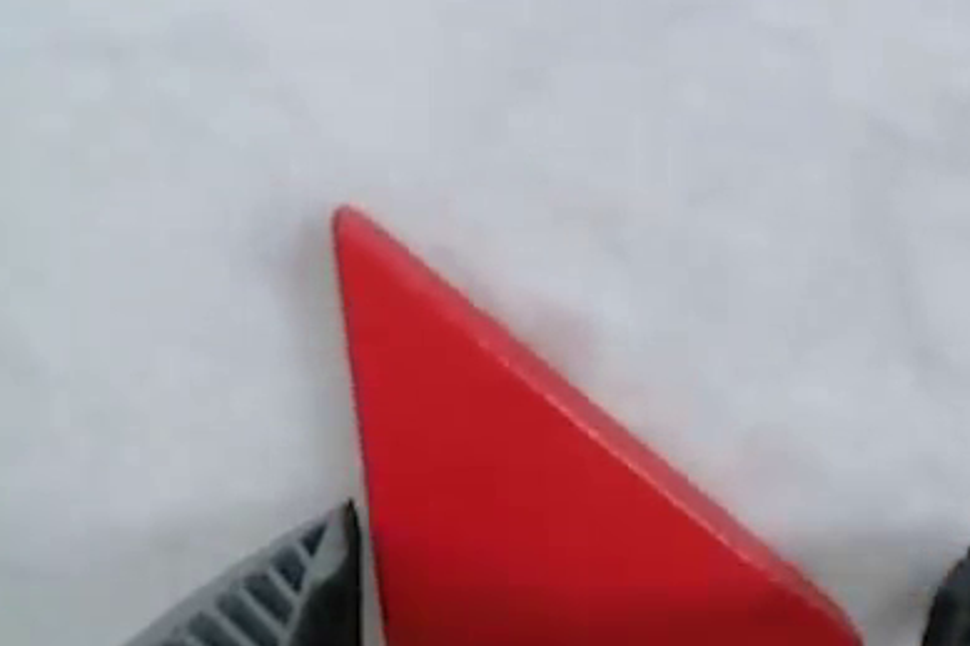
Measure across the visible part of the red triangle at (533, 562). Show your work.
Physical size ≈ 3.9 cm
Edges: (380, 582), (751, 536)
Size in pixels = √((751 - 380)² + (582 - 536)²) = 374 px
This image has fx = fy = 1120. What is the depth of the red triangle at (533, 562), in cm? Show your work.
Distance = focal length × physical size / size in pixels = 1120 × 3.9 / 374 = 11.7 cm
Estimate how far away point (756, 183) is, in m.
0.110
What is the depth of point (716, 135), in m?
0.109
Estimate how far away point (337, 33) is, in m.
0.109
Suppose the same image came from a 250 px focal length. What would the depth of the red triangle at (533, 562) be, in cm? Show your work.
Distance = focal length × physical size / size in pixels = 250 × 3.9 / 374 = 2.6 cm
